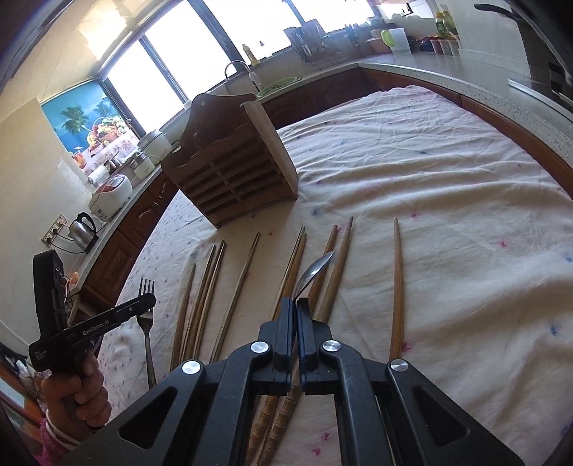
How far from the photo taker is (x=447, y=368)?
3.67 inches

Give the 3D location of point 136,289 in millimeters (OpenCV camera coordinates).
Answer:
(-296, 83, 343)

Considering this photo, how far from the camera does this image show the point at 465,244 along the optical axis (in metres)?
0.136

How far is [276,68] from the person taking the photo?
1290mm

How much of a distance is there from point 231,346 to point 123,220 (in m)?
1.196

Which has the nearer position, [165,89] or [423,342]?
[423,342]

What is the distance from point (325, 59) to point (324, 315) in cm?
166.5

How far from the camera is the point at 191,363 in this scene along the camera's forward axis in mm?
66

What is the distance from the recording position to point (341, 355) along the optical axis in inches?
2.89

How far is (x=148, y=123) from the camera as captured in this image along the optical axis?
175.6 centimetres

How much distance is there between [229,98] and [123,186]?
4.126ft

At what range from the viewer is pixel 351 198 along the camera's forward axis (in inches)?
9.08

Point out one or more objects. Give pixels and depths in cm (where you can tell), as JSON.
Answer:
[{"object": "spoon", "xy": [315, 271]}, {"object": "fork", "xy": [145, 322], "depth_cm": 20.5}]

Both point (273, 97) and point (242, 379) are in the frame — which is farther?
point (273, 97)

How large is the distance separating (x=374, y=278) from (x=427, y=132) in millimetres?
251

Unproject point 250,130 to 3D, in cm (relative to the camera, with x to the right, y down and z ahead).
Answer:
(-4.4, -12.6, 21.5)

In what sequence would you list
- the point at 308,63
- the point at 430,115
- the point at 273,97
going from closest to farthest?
the point at 430,115
the point at 273,97
the point at 308,63

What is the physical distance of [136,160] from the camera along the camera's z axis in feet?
4.251
